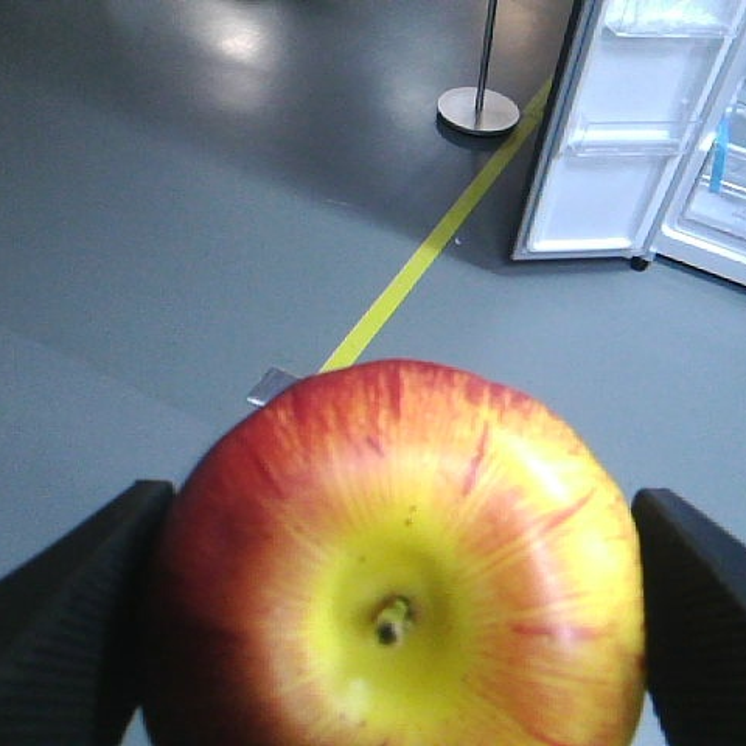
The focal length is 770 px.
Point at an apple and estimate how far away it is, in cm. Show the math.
Location: (397, 560)
Edge pixels: (154, 553), (637, 553)
Size in pixels = 637 - 154 = 483 px
True size ≈ 6.6 cm
Distance from the camera = focal length × true size / size in pixels = 770 × 6.6 / 483 = 10.5 cm
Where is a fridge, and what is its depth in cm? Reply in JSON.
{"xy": [714, 128], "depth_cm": 181.0}
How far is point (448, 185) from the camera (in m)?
2.24
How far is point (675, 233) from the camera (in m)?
2.04
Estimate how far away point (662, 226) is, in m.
2.02
